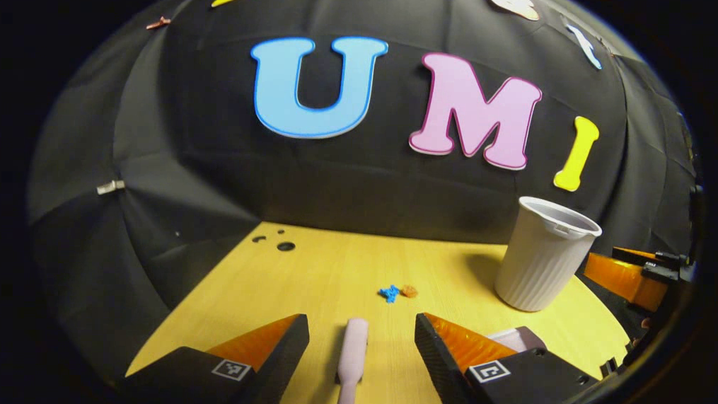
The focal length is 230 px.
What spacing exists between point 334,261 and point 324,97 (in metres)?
0.452

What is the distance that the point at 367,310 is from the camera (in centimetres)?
38.4

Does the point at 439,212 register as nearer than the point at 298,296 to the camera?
No

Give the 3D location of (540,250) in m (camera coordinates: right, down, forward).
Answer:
(0.348, 0.100, 0.323)

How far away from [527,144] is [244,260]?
2.758 feet

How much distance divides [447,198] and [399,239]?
0.670 ft

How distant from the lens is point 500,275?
0.438m

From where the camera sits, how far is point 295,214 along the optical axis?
2.107 ft

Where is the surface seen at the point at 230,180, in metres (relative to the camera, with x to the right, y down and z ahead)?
(-0.374, -0.075, 0.582)

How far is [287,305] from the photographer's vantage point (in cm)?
37.3

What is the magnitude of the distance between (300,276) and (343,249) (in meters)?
0.164

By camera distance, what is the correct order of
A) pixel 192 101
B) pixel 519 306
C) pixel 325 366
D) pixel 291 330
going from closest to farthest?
pixel 291 330 < pixel 325 366 < pixel 519 306 < pixel 192 101

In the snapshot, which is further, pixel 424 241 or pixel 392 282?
pixel 424 241

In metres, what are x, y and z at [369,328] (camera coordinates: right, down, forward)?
(0.018, 0.252, 0.340)

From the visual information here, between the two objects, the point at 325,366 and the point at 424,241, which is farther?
the point at 424,241

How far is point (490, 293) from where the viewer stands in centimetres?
43.1

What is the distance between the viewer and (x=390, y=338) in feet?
1.046

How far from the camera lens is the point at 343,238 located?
657 mm

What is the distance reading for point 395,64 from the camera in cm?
44.9

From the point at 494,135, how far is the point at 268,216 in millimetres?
695

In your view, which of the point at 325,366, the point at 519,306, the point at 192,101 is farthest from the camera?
the point at 192,101

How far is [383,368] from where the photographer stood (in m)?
0.255

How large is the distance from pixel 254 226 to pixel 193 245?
21.9 centimetres
